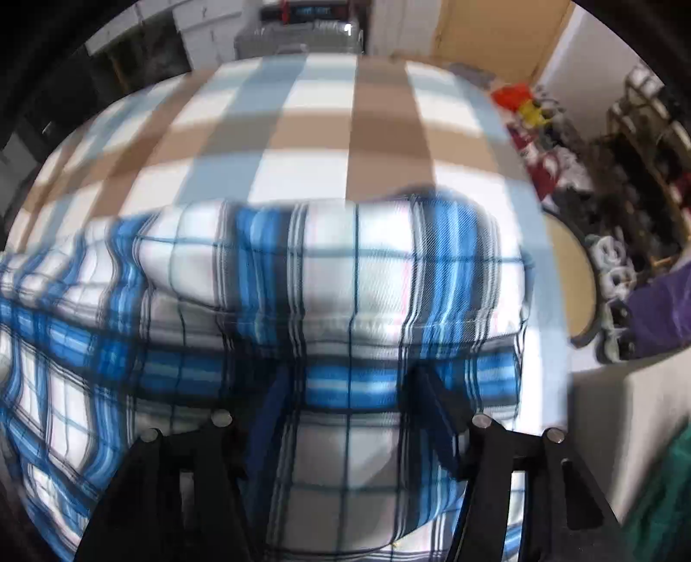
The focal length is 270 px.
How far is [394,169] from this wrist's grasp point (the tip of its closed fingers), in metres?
0.13

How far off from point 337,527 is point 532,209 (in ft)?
0.77

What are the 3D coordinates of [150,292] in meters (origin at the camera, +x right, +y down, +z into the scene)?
(-0.103, -0.004, 0.109)

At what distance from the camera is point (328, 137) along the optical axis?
160 mm

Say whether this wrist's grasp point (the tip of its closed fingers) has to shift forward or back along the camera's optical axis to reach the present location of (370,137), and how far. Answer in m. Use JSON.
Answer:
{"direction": "forward", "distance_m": 0.034}

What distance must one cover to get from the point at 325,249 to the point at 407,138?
12.8cm

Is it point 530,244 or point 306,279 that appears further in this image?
point 530,244

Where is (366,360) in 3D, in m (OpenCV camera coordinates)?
(0.006, 0.025, 0.112)

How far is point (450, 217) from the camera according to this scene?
10.1 cm

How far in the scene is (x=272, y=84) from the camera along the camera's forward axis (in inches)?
7.29

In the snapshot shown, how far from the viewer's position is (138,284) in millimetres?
108

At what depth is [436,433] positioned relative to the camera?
0.08 meters

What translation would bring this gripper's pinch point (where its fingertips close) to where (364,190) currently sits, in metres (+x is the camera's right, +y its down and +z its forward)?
(0.006, -0.100, 0.017)

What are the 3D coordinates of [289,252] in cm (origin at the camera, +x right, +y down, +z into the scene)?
(-2.4, -1.9, 10.1)

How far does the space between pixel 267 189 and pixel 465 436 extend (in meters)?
0.16

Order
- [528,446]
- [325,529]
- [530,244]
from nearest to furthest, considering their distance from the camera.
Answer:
[528,446] → [325,529] → [530,244]

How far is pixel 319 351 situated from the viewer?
11.2 centimetres

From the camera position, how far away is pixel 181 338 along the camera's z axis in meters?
0.11

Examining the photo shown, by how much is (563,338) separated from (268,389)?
0.556 feet

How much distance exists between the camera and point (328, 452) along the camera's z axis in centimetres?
10.1

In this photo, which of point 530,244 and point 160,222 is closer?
point 160,222

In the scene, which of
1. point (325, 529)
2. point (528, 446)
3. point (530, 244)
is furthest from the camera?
point (530, 244)

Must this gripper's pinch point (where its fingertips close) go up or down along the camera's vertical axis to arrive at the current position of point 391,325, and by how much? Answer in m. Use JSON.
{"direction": "up", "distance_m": 0.026}

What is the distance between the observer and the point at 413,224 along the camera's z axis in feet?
0.33

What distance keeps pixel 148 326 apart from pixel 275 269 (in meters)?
0.08

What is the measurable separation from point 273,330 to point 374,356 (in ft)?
0.14

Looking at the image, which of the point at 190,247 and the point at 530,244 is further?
the point at 530,244
